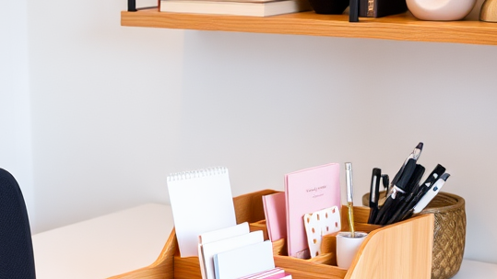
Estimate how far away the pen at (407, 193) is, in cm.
166.3
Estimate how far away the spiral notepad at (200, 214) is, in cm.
162.3
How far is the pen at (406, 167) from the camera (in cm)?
167.1
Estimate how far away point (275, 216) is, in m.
1.677
